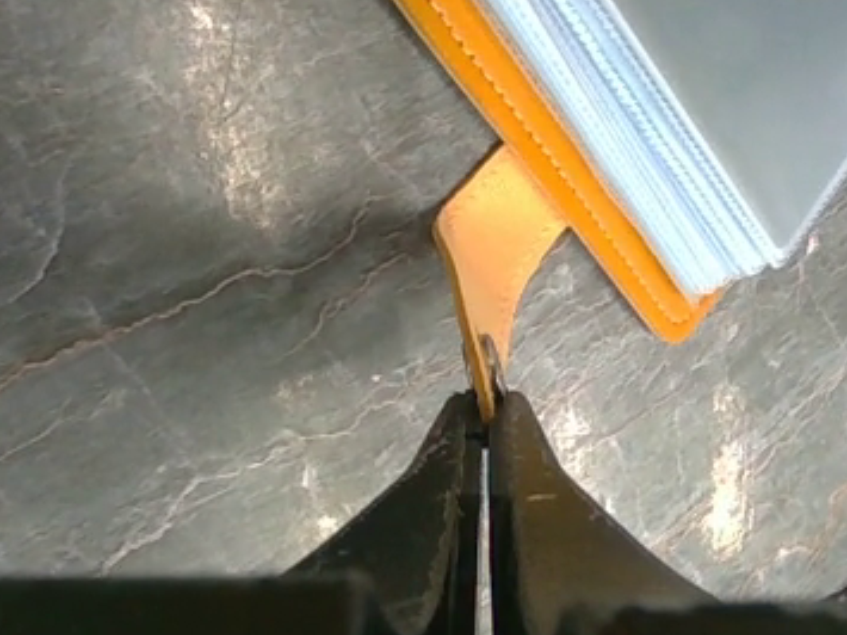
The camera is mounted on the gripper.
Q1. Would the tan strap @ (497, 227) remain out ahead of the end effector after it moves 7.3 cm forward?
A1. No.

